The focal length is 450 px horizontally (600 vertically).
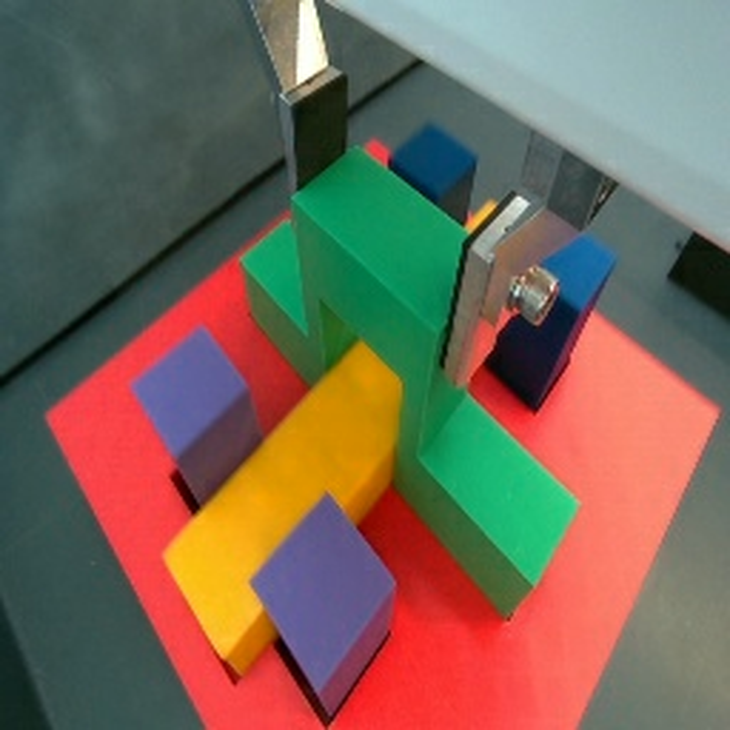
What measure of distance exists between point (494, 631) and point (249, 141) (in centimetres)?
31.5

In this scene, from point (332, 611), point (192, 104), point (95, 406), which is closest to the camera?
point (332, 611)

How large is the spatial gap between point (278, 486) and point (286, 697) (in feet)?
0.187

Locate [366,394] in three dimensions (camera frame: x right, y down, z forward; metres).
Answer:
(0.004, 0.008, 0.184)

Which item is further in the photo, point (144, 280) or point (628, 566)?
point (144, 280)

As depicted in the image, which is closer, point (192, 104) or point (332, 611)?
point (332, 611)

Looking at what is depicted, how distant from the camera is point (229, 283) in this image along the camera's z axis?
0.249 metres

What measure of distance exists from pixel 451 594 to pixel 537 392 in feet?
0.258

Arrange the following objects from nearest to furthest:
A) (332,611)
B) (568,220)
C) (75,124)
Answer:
(568,220)
(332,611)
(75,124)

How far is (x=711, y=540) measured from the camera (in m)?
0.239

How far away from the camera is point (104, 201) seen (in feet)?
1.002

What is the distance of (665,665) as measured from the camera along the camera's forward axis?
0.699ft

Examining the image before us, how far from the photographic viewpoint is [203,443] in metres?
0.152

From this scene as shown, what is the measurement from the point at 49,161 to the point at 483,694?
33.6 cm

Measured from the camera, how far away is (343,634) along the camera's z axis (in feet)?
0.393

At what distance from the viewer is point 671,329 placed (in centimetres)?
30.2

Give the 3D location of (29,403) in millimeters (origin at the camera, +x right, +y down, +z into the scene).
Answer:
(-206, 17, 279)

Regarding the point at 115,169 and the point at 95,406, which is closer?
the point at 95,406

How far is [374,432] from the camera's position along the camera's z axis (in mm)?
177

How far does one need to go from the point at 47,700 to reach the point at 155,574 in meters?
0.089

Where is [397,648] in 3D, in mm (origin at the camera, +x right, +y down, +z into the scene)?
(16, 80, 168)

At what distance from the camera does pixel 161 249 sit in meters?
0.327

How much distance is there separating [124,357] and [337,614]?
0.164 m
